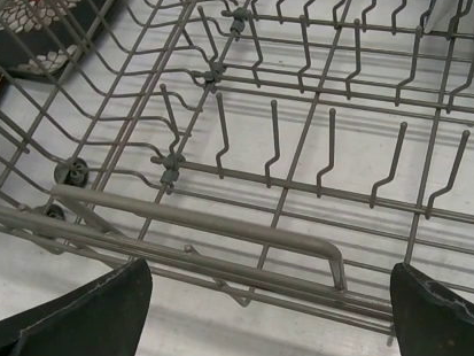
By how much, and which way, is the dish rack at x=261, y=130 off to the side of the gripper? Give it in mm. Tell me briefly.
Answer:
23 millimetres to the left.
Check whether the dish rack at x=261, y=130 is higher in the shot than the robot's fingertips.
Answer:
Yes.
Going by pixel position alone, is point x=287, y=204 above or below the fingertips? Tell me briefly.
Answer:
Point x=287, y=204 appears above the fingertips in the photo.
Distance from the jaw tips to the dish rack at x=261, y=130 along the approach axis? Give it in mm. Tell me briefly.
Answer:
271 millimetres ahead.
